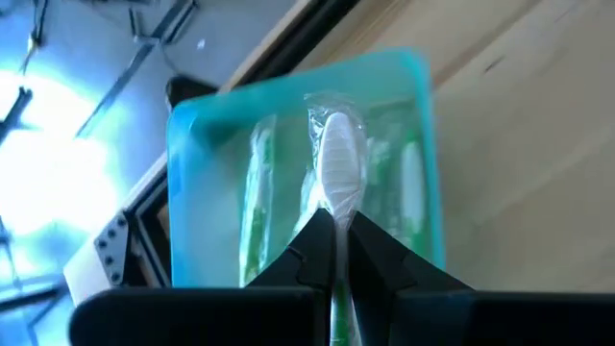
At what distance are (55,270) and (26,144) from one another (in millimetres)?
928

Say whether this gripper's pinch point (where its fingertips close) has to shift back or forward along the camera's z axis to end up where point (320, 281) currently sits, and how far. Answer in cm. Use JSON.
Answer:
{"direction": "back", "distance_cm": 4.8}

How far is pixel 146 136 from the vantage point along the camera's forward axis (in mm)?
1597

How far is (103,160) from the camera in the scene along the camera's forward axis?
1.75 metres

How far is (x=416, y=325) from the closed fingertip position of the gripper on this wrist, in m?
0.06

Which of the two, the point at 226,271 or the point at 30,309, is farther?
the point at 30,309

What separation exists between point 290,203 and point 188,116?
0.350 ft

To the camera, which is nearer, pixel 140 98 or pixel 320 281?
pixel 320 281

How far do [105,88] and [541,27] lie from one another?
82.72 inches

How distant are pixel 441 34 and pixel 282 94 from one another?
0.394 ft

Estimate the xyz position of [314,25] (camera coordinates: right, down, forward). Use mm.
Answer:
(4, -119, 246)

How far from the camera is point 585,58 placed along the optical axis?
0.18m

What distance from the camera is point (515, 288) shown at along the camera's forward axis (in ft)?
0.62

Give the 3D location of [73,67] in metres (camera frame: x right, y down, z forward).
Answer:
(-1.481, -0.675, 1.929)

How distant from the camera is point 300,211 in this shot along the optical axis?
0.24 m

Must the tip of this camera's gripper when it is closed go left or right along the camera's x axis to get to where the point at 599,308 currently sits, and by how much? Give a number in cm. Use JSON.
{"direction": "right", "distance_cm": 2.3}

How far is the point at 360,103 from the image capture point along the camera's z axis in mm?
224

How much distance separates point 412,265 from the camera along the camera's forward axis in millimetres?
67

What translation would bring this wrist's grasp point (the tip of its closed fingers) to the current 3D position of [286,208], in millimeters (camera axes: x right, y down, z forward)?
(-28, 7, 136)

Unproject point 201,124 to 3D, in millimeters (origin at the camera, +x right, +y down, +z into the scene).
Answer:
(-89, -42, 256)

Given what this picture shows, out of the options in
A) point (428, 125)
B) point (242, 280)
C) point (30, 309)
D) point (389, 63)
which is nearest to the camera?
point (389, 63)

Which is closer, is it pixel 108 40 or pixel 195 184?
pixel 195 184

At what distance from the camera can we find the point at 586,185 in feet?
0.58

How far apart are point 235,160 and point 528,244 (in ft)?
0.75

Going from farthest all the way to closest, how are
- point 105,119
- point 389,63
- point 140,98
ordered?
point 105,119 > point 140,98 > point 389,63

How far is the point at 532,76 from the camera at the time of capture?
0.631 ft

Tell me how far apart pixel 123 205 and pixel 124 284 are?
8.1cm
